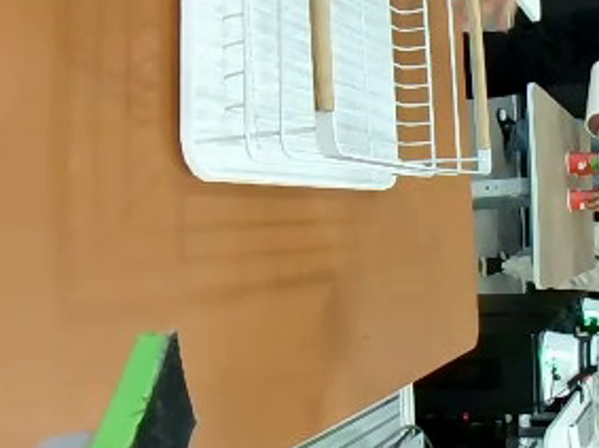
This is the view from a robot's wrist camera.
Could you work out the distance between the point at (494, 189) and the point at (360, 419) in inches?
~50.0 in

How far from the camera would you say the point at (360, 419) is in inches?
~41.2 in

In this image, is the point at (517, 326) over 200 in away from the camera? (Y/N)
N

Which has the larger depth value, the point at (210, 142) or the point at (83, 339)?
the point at (210, 142)

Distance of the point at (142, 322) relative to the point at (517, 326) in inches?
~58.6 in

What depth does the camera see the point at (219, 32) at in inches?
~25.5 in

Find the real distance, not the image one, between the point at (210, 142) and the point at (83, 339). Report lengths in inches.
~8.2 in

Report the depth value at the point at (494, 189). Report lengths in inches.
~85.2 in

